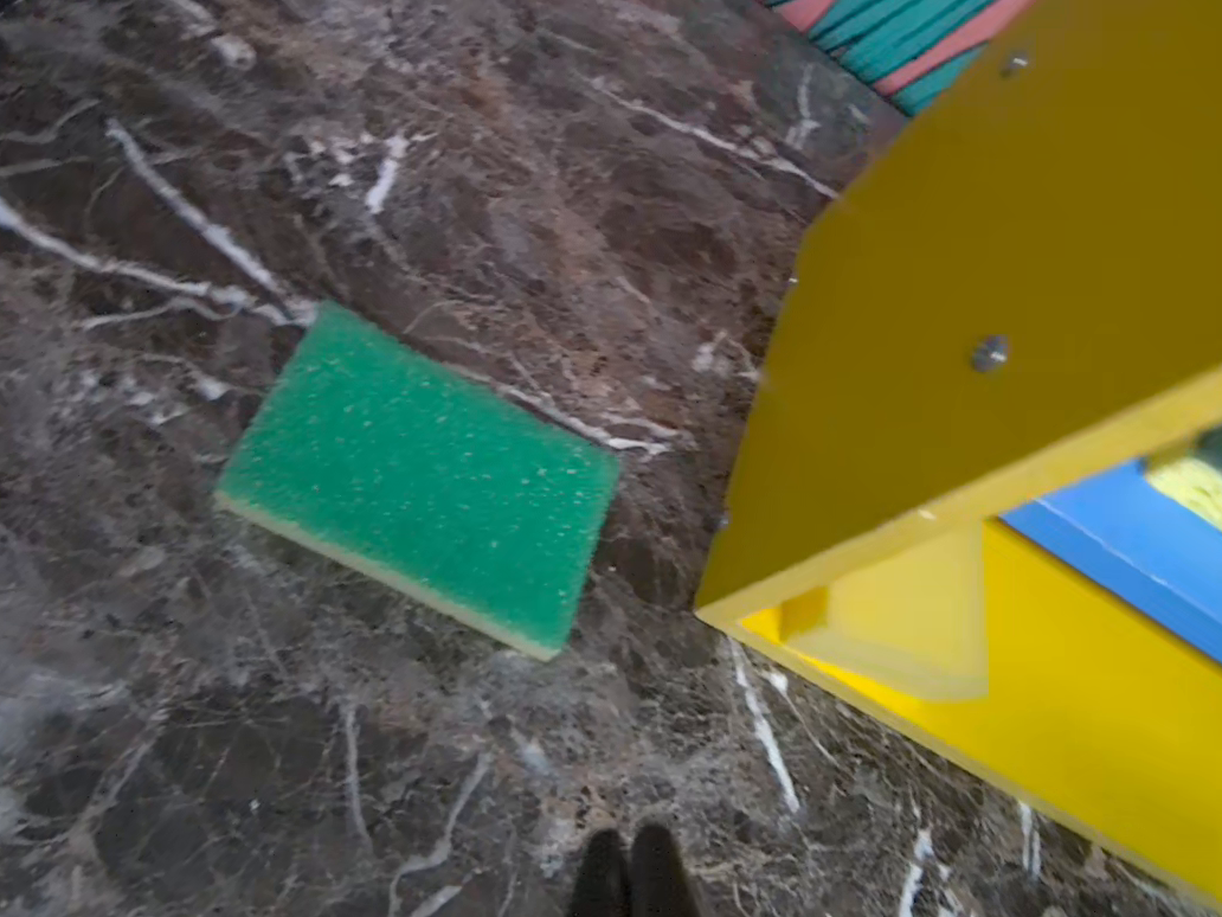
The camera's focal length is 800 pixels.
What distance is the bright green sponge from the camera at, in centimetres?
about 25.5 cm

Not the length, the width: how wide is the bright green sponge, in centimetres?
about 6.9 cm

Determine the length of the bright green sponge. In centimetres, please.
about 11.2 cm

